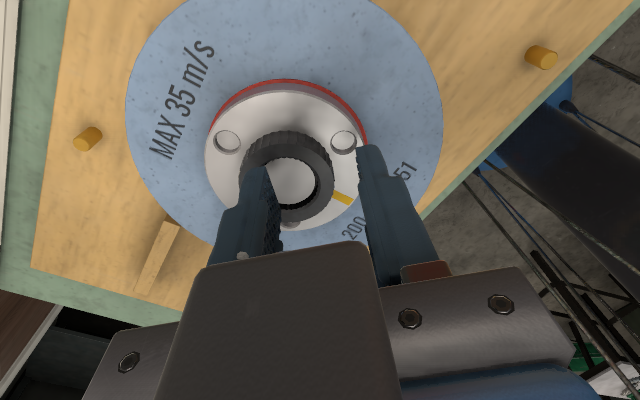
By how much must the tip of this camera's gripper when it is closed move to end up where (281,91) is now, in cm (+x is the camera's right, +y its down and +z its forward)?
(-1.8, -4.8, 1.5)

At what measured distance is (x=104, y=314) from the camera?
45.0cm

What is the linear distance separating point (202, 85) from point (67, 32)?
5.40 inches

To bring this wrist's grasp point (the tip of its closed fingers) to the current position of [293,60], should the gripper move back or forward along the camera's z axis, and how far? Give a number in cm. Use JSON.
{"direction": "forward", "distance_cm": 2.0}

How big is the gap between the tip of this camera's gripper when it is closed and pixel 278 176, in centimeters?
4.0

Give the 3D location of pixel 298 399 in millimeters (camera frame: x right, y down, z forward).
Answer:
(-2, 23, 37)

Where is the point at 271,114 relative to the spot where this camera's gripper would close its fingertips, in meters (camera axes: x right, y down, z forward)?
(-0.025, -0.038, 0.022)

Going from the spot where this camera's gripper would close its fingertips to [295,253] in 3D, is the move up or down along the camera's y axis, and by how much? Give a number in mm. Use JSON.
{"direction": "down", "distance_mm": 18}

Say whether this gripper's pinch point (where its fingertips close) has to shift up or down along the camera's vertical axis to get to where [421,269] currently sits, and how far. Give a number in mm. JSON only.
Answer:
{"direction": "down", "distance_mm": 27}

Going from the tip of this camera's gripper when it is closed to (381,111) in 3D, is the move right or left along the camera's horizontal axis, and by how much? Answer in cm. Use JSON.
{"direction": "right", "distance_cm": 3.9}

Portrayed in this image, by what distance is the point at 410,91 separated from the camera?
0.190 m

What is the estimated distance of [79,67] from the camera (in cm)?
24.9

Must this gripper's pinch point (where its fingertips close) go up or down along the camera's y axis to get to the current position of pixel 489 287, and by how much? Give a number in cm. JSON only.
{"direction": "down", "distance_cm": 2.7}

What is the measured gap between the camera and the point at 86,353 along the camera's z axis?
1.509 metres

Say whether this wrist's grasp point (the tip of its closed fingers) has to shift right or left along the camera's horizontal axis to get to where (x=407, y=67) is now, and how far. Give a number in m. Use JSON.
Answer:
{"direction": "right", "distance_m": 0.051}

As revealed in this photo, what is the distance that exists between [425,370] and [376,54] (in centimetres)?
16.2

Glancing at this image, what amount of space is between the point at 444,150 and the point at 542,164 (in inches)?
21.32

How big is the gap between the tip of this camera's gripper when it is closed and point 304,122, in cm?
4.3

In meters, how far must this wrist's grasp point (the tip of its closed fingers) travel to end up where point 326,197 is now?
0.038

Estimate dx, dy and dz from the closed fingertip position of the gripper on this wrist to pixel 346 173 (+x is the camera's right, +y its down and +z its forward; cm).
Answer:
(1.8, -0.7, 4.6)
